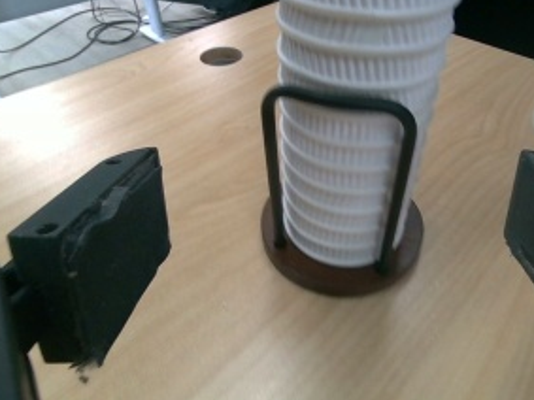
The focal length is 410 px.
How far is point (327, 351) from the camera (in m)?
0.219
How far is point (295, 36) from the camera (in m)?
0.164
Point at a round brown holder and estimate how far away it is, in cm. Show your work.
Pixel: (333, 280)
Endpoints: (271, 190), (403, 192)
Size in the image = √((403 − 271)² + (192 − 190)²) = 132 px
True size ≈ 7.1 cm
Depth = focal length × true size / size in the image = 410 × 7.1 / 132 = 22.1 cm
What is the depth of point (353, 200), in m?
0.209
